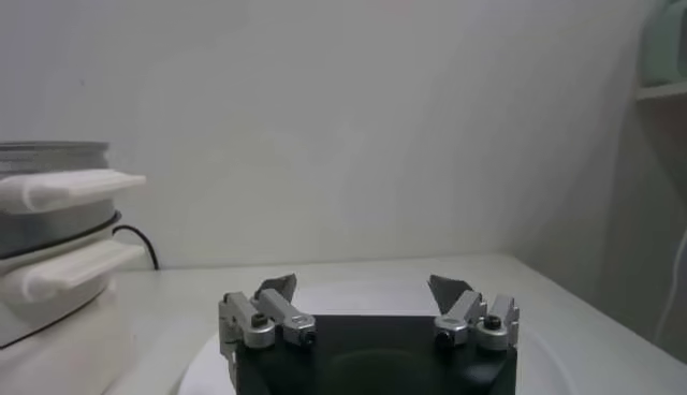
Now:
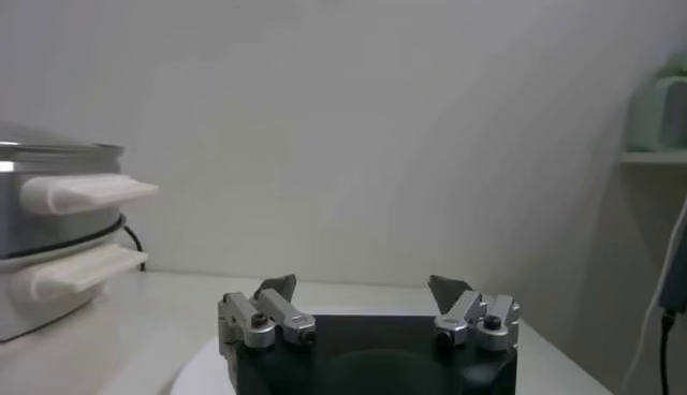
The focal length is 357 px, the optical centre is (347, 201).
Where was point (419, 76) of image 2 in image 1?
[409, 37]
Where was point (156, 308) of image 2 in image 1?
[171, 303]
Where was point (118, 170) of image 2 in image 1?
[106, 165]
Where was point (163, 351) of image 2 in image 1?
[179, 343]
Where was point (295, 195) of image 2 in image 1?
[297, 177]
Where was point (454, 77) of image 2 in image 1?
[447, 33]
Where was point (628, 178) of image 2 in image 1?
[646, 117]
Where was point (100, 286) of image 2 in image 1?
[102, 282]
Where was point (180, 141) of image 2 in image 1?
[175, 135]
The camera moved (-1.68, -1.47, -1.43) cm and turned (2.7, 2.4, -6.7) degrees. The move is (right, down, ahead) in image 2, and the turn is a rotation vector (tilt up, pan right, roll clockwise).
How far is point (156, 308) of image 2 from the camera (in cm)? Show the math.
Same point in image 1: (171, 303)
Lens distortion: small
Without the rotation = (171, 303) rotated by (-2.7, -2.4, 6.7) degrees = (137, 301)
Disparity in x = 137 − 156 = -19 px
Pixels from centre = 137 − 347 = -210 px
Depth = (focal length × move right − pixels from centre × move ahead) / disparity = (357 × (-1.68) − (-210) × (-1.43)) / (-19) = (-599.76 − 300.3) / (-19) = -900.06 / (-19) = 47.4 cm
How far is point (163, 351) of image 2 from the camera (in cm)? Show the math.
Same point in image 1: (179, 343)
Lens distortion: small
Without the rotation = (179, 343) rotated by (-2.7, -2.4, 6.7) degrees = (140, 344)
Disparity in x = 140 − 163 = -23 px
Pixels from centre = 140 − 347 = -207 px
Depth = (focal length × move right − pixels from centre × move ahead) / disparity = (357 × (-1.68) − (-207) × (-1.43)) / (-23) = (-599.76 − 296.01) / (-23) = -895.77 / (-23) = 38.9 cm
